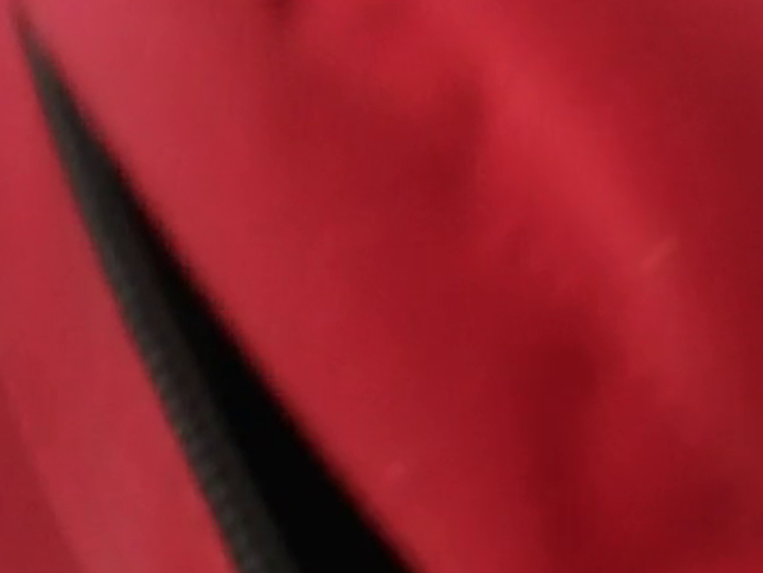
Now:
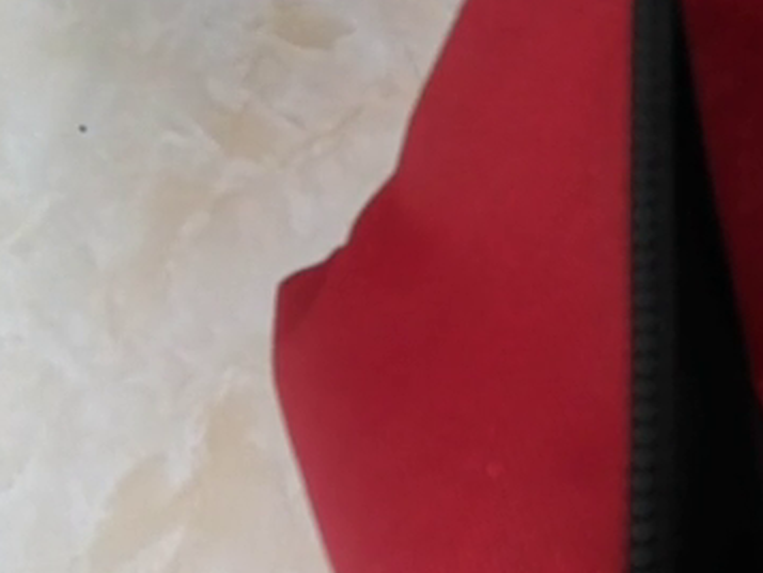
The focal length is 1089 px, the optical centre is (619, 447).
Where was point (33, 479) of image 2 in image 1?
out of view
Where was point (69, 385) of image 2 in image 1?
out of view
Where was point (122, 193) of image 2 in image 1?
out of view
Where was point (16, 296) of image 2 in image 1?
out of view
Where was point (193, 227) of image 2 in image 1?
out of view
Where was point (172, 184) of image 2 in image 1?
out of view
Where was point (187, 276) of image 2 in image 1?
out of view
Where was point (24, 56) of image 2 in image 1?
out of view
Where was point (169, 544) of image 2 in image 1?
out of view
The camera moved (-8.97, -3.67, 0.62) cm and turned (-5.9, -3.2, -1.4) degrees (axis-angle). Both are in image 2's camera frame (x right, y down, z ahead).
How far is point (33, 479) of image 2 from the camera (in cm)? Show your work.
Match in image 1: out of view, so can't triangulate
Depth ≈ 21.8 cm
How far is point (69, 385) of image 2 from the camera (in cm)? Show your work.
Match in image 1: out of view, so can't triangulate
Depth ≈ 22.5 cm
